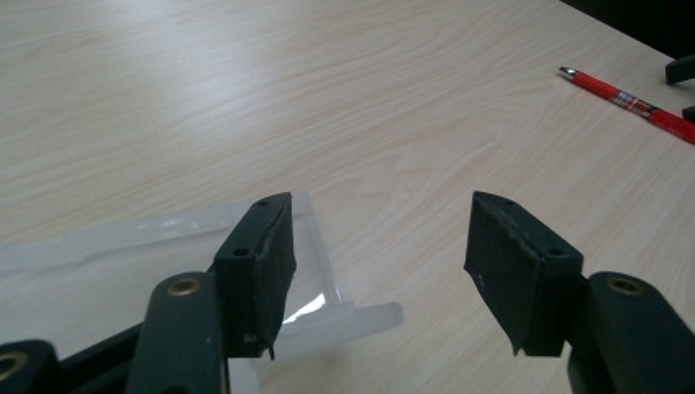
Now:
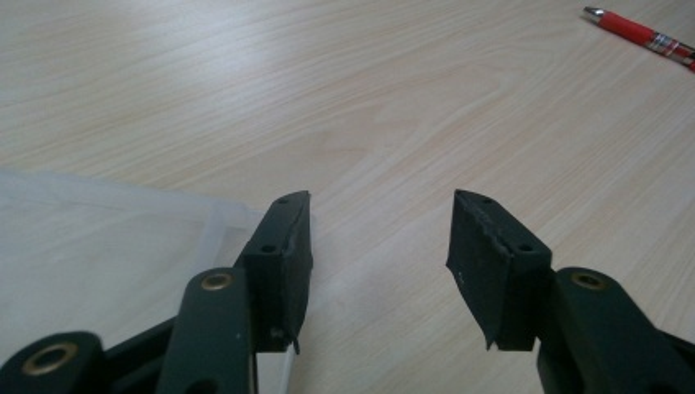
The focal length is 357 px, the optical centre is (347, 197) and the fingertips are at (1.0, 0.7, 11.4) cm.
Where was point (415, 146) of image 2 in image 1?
[431, 190]
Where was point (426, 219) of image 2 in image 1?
[447, 252]
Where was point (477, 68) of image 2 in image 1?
[476, 120]
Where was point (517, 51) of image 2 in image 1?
[507, 105]
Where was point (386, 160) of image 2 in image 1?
[408, 202]
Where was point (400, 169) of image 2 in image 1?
[421, 211]
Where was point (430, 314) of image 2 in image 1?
[456, 331]
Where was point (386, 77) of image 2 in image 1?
[401, 130]
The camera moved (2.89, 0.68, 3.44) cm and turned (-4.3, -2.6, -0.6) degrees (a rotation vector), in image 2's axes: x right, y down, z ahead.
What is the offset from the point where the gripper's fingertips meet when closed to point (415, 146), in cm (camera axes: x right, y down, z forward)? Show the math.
Match in image 1: (431, 190)
Lens distortion: small
Without the rotation = (431, 190) rotated by (4.3, 2.6, 0.6) degrees = (449, 164)
Shift in x = 449 - 415 = 34 px
Pixels from centre = 449 - 347 = 102 px
Depth = (focal length × move right - pixels from centre × move ahead) / shift = (357 × 2.89 - 102 × 3.44) / 34 = (1031.73 - 350.88) / 34 = 680.85 / 34 = 20.0 cm
Right of the camera = (x - centre x) × depth / focal length = (415 - 347) × 20.0 / 357 = 3.8 cm
Down from the camera = (y - centre y) × depth / focal length = (146 - 197) × 20.0 / 357 = -2.9 cm
Offset = (right, down, depth) - fingertips = (3.8, -2.9, 20.0) - (1.0, 0.7, 11.4) = (2.8, -3.6, 8.6) cm
Between the fingers? no
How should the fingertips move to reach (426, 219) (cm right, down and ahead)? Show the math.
Match in image 1: (447, 252)
Lens distortion: small
Without the rotation = (447, 252) rotated by (4.3, 2.6, 0.6) degrees = (463, 227)
Shift in x = 463 - 426 = 37 px
Pixels from centre = 463 - 347 = 116 px
Depth = (focal length × move right - pixels from centre × move ahead) / shift = (357 × 2.89 - 116 × 3.44) / 37 = (1031.73 - 399.04) / 37 = 632.69 / 37 = 17.1 cm
Right of the camera = (x - centre x) × depth / focal length = (426 - 347) × 17.1 / 357 = 3.8 cm
Down from the camera = (y - centre y) × depth / focal length = (219 - 197) × 17.1 / 357 = 1.1 cm
Offset = (right, down, depth) - fingertips = (3.8, 1.1, 17.1) - (1.0, 0.7, 11.4) = (2.8, 0.4, 5.7) cm
Between the fingers? no
